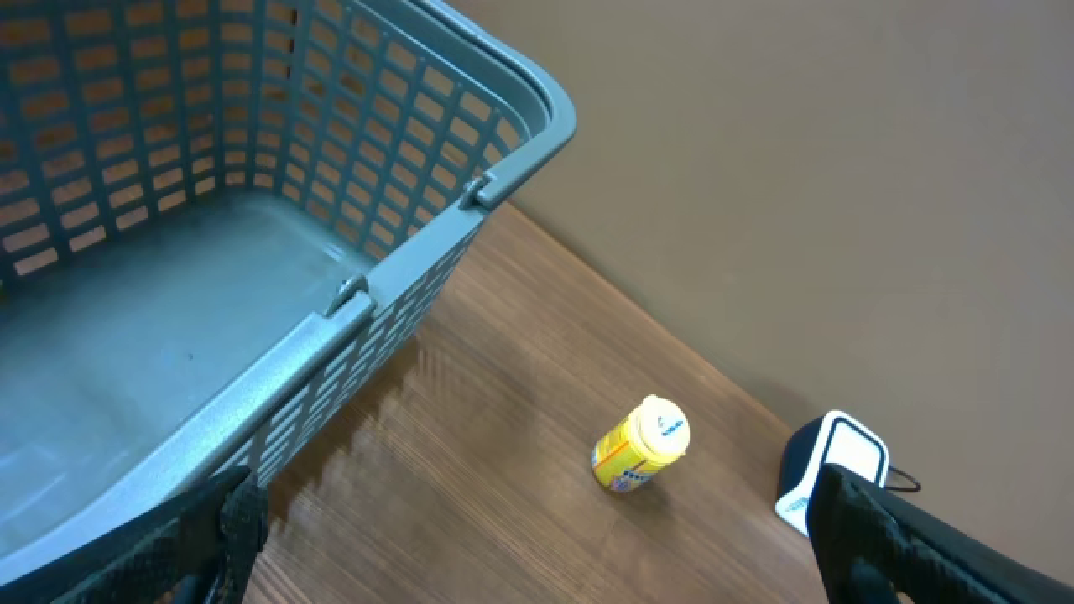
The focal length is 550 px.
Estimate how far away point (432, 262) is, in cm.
24.1
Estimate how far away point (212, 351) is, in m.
0.431
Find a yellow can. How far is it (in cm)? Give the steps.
Position in the image: (646, 442)
Edges: (620, 423), (660, 469)
Size in the image = sqrt((660 - 620)^2 + (469 - 423)^2) = 61 px
Physical size ≈ 5.2 cm
Distance = focal length * physical size / size in the image = 550 * 5.2 / 61 = 46.9 cm
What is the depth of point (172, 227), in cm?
47.2
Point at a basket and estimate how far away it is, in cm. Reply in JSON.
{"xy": [265, 150], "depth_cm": 50.5}
